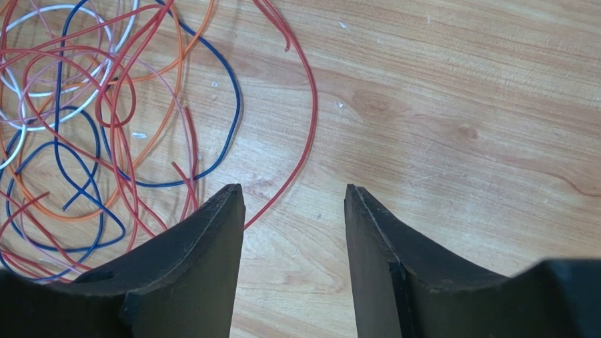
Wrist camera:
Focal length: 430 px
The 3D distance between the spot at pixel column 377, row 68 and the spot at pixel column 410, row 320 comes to 16.9 cm.
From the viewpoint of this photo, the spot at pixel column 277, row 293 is 23.9 cm away.
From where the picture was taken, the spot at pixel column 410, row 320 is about 6.3 cm away.
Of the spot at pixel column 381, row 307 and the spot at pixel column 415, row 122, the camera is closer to the spot at pixel column 381, row 307.
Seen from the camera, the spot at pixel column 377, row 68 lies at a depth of 21.4 cm.
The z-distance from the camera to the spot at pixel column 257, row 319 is 24.3 cm.
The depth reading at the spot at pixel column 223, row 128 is 23.3 cm.
